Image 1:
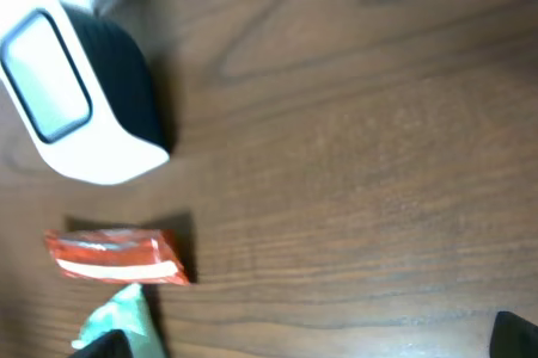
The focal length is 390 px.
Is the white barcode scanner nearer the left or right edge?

Left.

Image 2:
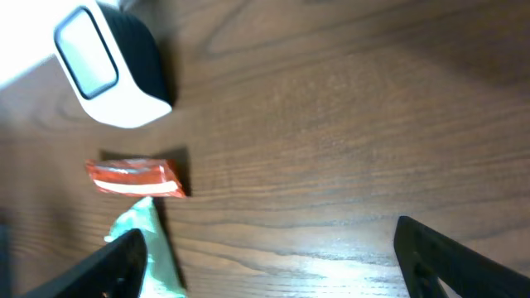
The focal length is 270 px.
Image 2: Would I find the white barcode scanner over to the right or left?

Left.

